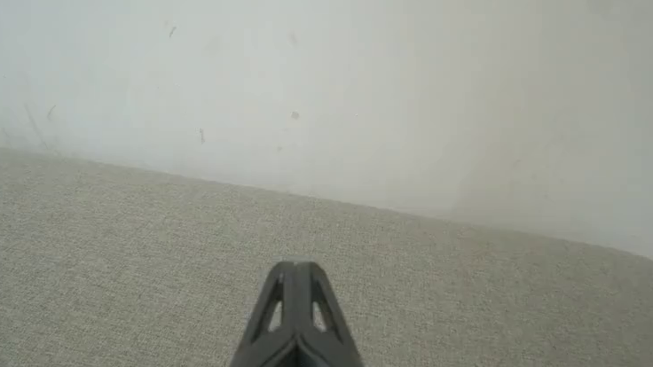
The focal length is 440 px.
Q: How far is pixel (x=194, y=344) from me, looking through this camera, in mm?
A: 259 millimeters
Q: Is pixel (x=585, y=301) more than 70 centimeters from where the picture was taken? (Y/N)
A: N
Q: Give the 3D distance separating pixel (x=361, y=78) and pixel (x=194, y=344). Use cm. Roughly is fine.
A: 35 centimeters
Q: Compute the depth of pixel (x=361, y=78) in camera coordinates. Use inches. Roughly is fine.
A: 20 inches
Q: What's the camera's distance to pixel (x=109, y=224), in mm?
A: 356 millimeters
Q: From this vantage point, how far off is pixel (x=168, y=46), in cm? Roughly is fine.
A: 52 centimeters
